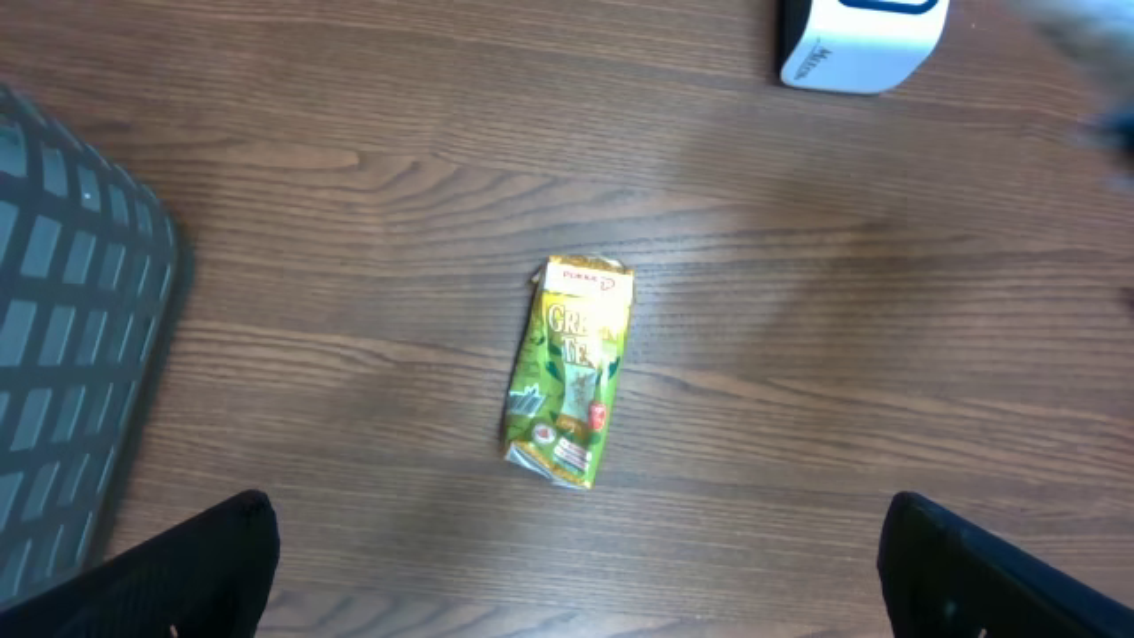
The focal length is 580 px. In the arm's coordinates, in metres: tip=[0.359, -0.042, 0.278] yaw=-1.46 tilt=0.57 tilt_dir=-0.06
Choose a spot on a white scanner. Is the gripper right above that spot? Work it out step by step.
White scanner: pixel (856, 43)
Where the gripper would land: (520, 420)
Gap right in the picture ≈ 0.207 m
Gap up in the picture ≈ 0.241 m
Picture right, in the arm's axes = (cos(yaw), sin(yaw)) = (cos(-1.46), sin(-1.46)) = (0.111, -0.994)
Picture up, in the arm's axes = (-sin(yaw), cos(yaw)) = (0.994, 0.111)
Move = gap right * picture right + gap up * picture up = 0.207 * (0.111, -0.994) + 0.241 * (0.994, 0.111) = (0.263, -0.179) m
Target = tip + move = (0.359, -0.042) + (0.263, -0.179) = (0.622, -0.221) m
Length of the move = sqrt(0.263^2 + (-0.179)^2) = 0.318 m
Lined up (within 0.02 m)? 0.318 >= 0.02, so no
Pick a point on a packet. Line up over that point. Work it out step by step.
Packet: pixel (569, 362)
Where the gripper would land: (520, 420)
Gap right in the picture ≈ 0.027 m
Gap up in the picture ≈ 0.035 m
Picture right, in the arm's axes = (cos(yaw), sin(yaw)) = (cos(-1.46), sin(-1.46)) = (0.111, -0.994)
Picture up, in the arm's axes = (-sin(yaw), cos(yaw)) = (0.994, 0.111)
Move = gap right * picture right + gap up * picture up = 0.027 * (0.111, -0.994) + 0.035 * (0.994, 0.111) = (0.038, -0.023) m
Target = tip + move = (0.359, -0.042) + (0.038, -0.023) = (0.397, -0.065) m
Length of the move = sqrt(0.038^2 + (-0.023)^2) = 0.044 m
Lined up before moving (within 0.02 m)? 0.044 >= 0.02, so no
